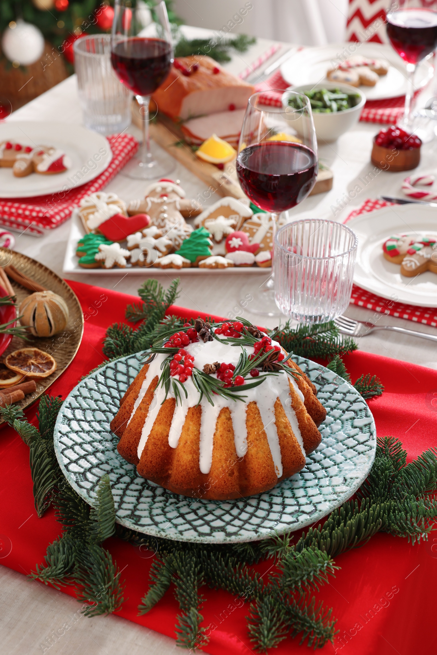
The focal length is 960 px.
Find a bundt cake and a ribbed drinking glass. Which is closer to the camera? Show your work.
Bundt cake: pixel (219, 413), depth ≈ 79.7 cm
Ribbed drinking glass: pixel (314, 270), depth ≈ 97.0 cm
Comparison: 79.7 < 97.0
Answer: bundt cake
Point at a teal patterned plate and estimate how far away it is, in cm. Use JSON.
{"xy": [214, 515], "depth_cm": 78.4}
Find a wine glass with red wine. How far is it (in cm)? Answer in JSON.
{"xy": [276, 163], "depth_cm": 104.5}
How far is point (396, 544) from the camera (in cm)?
81.1
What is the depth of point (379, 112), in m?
1.470
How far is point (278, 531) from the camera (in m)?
0.760
